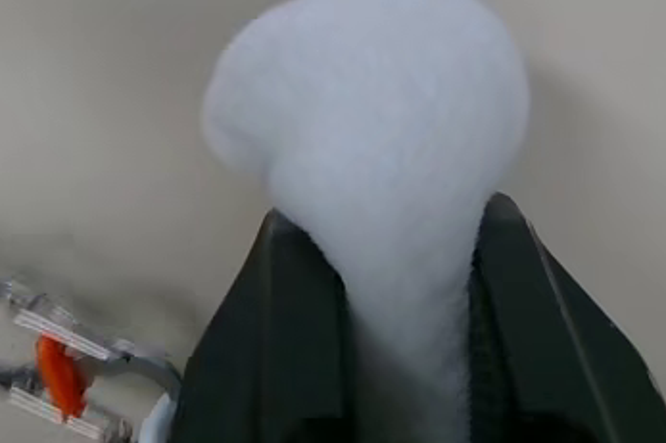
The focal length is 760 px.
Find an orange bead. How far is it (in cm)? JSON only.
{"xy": [60, 361], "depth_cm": 10.9}
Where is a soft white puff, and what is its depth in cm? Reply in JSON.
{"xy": [375, 144], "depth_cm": 6.9}
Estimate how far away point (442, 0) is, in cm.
7.9
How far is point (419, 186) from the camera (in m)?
0.068
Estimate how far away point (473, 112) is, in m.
0.074
